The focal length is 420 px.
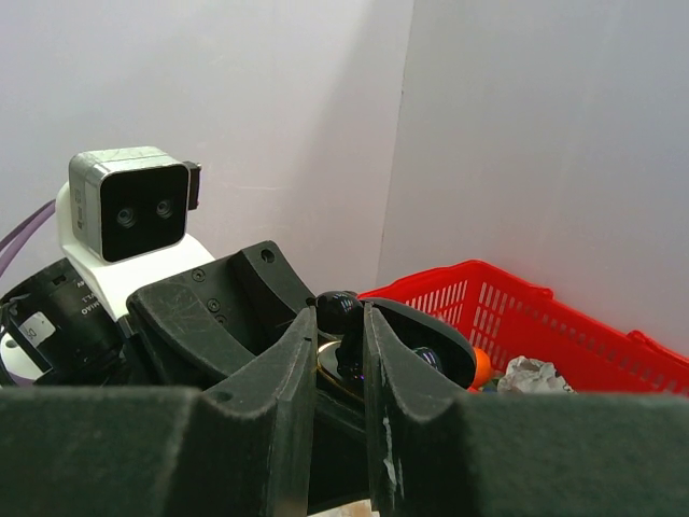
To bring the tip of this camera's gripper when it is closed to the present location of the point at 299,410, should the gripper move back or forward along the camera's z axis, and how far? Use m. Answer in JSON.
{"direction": "back", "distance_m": 0.064}

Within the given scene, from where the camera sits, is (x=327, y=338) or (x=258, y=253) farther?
(x=258, y=253)

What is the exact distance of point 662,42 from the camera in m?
0.543

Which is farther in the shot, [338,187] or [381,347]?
[338,187]

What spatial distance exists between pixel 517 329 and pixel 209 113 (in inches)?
25.90

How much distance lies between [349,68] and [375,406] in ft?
2.730

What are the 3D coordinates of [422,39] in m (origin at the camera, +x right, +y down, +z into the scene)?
(0.156, -0.448, 0.841)

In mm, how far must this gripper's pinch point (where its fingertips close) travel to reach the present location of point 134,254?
100

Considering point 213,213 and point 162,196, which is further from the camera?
point 213,213

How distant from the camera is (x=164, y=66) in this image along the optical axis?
2.127 ft

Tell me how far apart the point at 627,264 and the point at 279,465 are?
0.709m

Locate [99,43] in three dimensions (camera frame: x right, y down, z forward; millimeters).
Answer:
(-349, -313, 595)

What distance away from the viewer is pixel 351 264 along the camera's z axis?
103.5 centimetres

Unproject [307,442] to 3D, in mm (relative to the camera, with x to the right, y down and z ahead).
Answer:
(-9, 43, 101)

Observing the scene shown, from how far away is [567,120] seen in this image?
25.73 inches

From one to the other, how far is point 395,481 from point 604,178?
0.700 m

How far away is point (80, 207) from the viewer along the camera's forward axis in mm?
167

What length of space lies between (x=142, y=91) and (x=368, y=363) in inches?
27.10

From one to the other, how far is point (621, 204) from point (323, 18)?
582mm

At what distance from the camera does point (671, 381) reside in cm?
58.6

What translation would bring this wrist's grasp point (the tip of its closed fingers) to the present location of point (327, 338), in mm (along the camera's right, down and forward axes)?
(-5, 8, 5)

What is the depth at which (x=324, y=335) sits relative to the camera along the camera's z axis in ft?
0.502

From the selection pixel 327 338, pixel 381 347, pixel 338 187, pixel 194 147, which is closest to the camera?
pixel 381 347

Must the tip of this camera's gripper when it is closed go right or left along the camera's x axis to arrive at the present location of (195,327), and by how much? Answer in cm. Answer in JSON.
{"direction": "left", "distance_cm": 5.4}

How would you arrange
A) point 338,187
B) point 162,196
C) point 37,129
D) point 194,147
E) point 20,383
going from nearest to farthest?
point 162,196 → point 20,383 → point 37,129 → point 194,147 → point 338,187

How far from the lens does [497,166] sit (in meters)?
0.765

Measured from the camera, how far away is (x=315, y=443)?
144 millimetres
